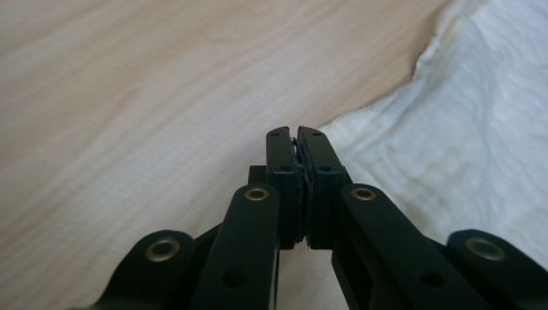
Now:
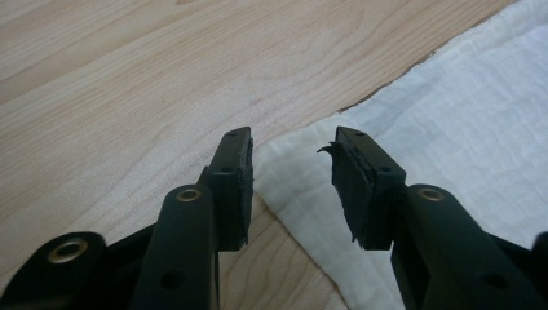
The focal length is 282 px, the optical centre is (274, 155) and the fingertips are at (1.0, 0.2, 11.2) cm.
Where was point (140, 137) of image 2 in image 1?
[105, 102]
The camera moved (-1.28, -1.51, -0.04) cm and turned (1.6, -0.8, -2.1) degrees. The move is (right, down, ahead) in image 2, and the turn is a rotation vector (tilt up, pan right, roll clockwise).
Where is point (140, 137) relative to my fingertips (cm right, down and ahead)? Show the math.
Match in image 1: (105, 102)
Lens distortion: small
Without the rotation = (105, 102) rotated by (-1.6, 0.8, 2.1) degrees = (113, 105)
Shift in y = 105 − 137 = -32 px
Pixels from centre = 105 − 155 = -50 px
Depth = (focal length × move down − pixels from centre × move ahead) / shift = (282 × (-1.51) − (-50) × (-0.04)) / (-32) = (-425.82 − 2) / (-32) = -427.82 / (-32) = 13.4 cm
Right of the camera = (x − centre x) × depth / focal length = (140 − 274) × 13.4 / 282 = -6.4 cm
Down from the camera = (y − centre y) × depth / focal length = (137 − 155) × 13.4 / 282 = -0.9 cm
Offset = (right, down, depth) − fingertips = (-6.4, -0.9, 13.4) − (1.0, 0.2, 11.2) = (-7.4, -1.1, 2.2) cm
Between the fingers? no
